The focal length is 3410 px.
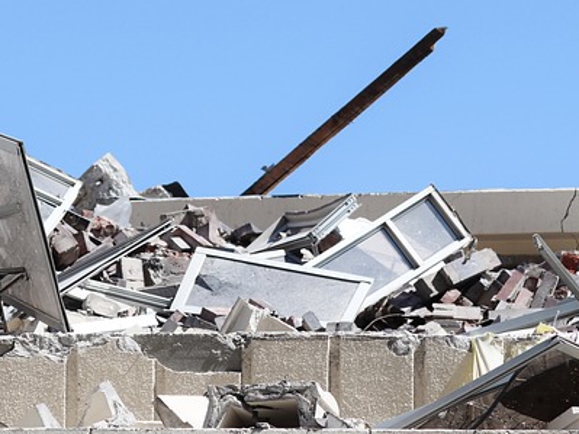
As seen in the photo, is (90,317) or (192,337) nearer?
(192,337)

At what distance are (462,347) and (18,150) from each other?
2.79 m

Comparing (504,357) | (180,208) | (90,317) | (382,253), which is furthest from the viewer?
(180,208)

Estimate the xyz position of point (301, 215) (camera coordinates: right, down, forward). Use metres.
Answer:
(0.09, -0.01, 26.92)

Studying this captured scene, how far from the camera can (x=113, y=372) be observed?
53.4ft

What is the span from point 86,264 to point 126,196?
9739 millimetres

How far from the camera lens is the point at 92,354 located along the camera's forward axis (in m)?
16.3

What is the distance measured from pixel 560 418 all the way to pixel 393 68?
22.9m

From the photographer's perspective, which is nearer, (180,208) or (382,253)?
(382,253)

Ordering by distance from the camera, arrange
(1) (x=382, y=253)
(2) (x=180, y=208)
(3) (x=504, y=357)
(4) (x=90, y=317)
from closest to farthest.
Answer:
(3) (x=504, y=357), (4) (x=90, y=317), (1) (x=382, y=253), (2) (x=180, y=208)

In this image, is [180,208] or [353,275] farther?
[180,208]

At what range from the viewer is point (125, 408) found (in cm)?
1549

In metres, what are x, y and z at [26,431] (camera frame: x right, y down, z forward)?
(-1.00, 0.82, 13.02)

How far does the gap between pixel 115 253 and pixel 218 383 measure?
23.7ft

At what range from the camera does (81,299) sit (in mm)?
21285

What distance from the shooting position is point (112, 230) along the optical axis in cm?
2729

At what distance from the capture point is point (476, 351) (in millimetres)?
15575

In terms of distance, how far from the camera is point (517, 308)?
2211 cm

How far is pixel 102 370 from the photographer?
640 inches

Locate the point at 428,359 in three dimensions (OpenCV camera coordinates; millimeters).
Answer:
(660, 673, 16116)

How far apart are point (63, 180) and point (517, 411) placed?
11880mm

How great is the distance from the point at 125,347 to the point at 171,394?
319mm

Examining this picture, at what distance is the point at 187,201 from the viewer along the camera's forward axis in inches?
1295
